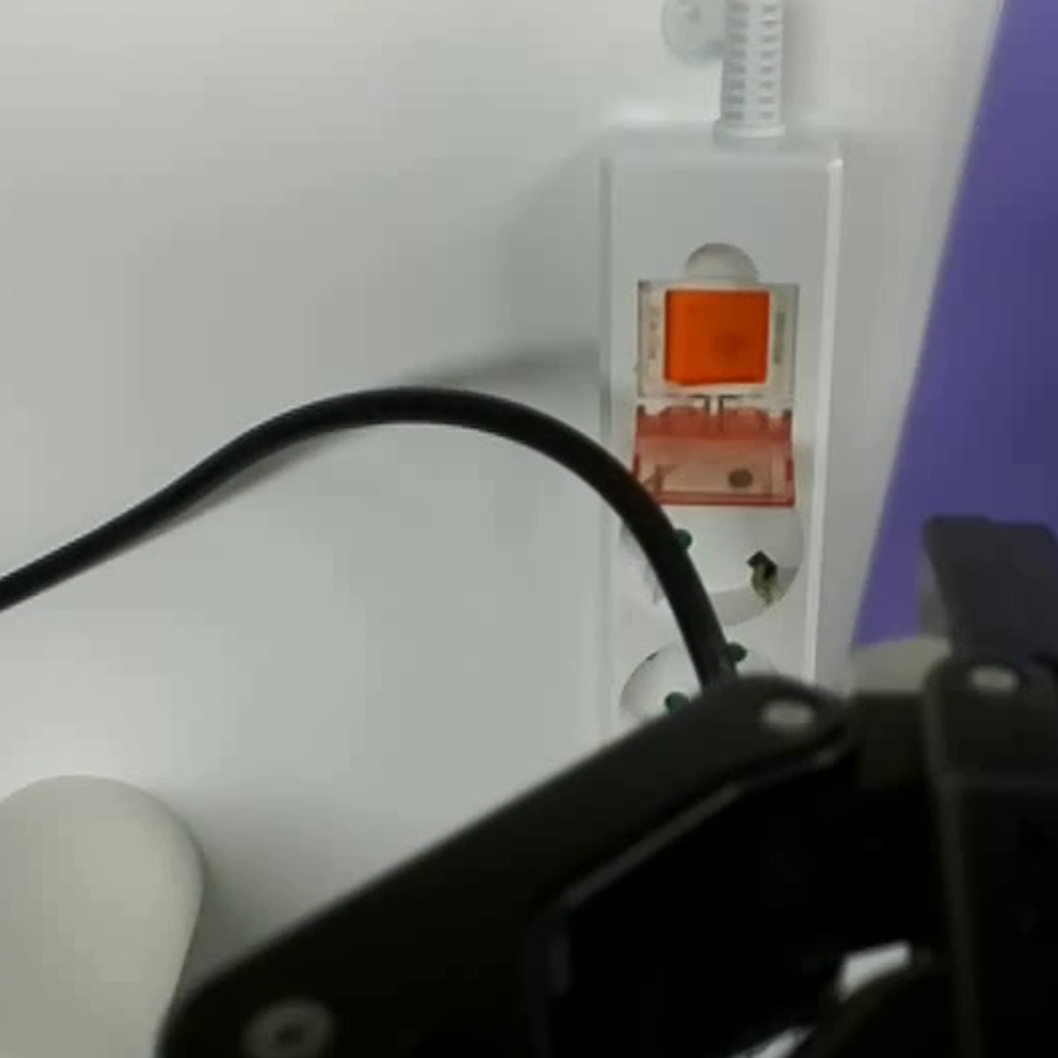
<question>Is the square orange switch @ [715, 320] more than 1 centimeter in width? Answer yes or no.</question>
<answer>yes</answer>
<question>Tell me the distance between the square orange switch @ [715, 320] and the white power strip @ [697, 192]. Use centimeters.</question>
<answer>around 2.7 centimeters</answer>
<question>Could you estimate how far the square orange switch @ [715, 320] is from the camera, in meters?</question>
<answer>around 0.306 meters</answer>
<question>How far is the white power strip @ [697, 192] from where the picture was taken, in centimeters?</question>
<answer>around 29.6 centimeters</answer>
